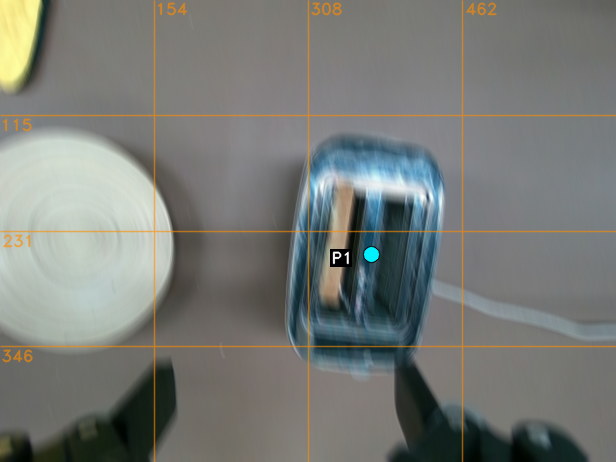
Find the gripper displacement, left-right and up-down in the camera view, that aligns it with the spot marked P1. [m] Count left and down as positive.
(-0.078, -0.009)
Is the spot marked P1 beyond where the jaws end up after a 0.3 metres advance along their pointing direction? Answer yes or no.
No
